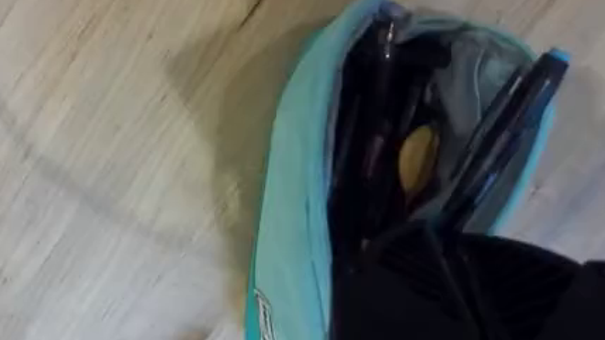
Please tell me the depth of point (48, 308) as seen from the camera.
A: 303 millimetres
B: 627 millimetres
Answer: A: 303 millimetres
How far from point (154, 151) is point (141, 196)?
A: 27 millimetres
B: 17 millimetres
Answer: A: 27 millimetres
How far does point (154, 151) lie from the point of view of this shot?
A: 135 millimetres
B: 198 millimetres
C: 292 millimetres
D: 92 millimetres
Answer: C: 292 millimetres
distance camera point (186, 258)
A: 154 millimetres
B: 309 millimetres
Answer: B: 309 millimetres
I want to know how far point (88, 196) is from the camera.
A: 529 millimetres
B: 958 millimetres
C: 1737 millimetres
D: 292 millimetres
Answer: D: 292 millimetres
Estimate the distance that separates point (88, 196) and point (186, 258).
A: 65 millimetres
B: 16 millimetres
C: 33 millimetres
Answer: A: 65 millimetres
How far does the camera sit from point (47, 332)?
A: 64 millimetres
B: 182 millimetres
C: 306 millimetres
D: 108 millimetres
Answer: C: 306 millimetres
